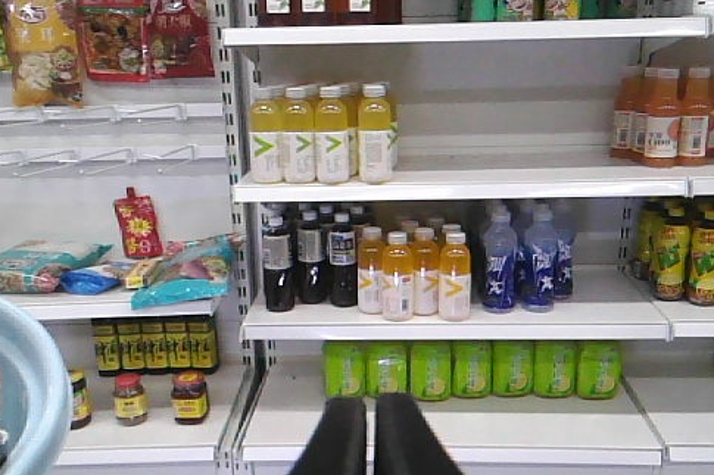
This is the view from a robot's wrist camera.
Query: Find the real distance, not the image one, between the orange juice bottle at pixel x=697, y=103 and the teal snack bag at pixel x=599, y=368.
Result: 60.5 cm
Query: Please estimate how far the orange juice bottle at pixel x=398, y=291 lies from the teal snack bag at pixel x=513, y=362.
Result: 35.4 cm
